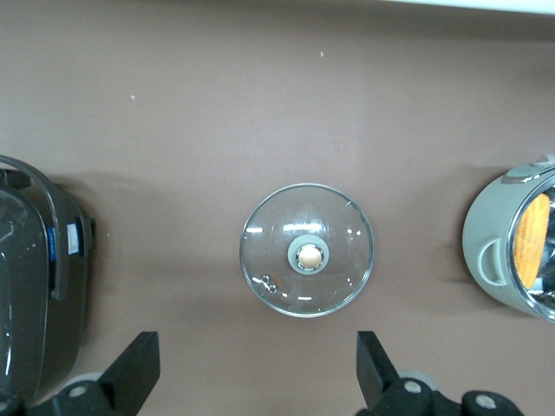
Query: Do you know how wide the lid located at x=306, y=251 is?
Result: Somewhere near 23.8 centimetres.
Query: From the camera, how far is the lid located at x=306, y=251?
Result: About 57.0 centimetres from the camera.
